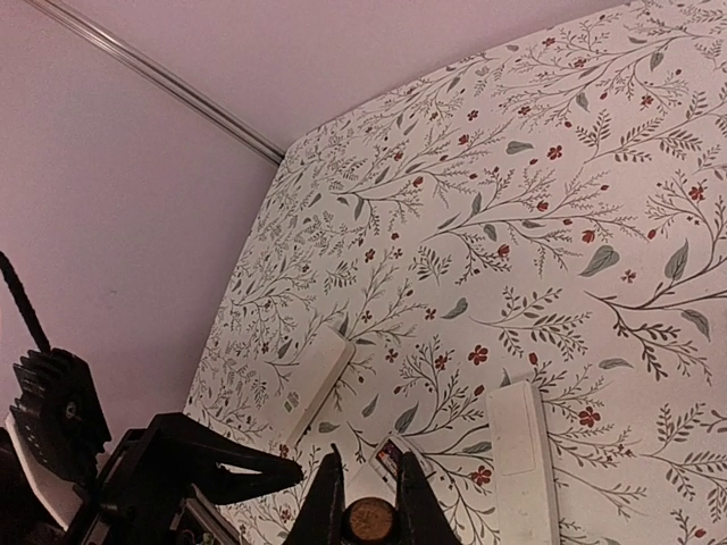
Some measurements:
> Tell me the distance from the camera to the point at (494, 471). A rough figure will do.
0.22 m
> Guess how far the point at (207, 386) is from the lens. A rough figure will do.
0.61 m
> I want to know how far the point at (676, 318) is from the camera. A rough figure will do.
0.20 m
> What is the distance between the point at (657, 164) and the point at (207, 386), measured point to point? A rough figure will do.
0.69 m
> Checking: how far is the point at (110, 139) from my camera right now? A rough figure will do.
0.62 m
